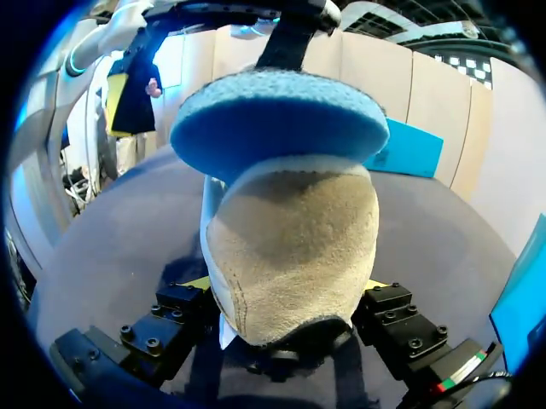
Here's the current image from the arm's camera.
depth at the spot at pixel (379, 289): 7.8 cm.
the spot at pixel (185, 199) range from camera: 24.3 cm.
the spot at pixel (419, 206) depth (from camera): 27.4 cm.
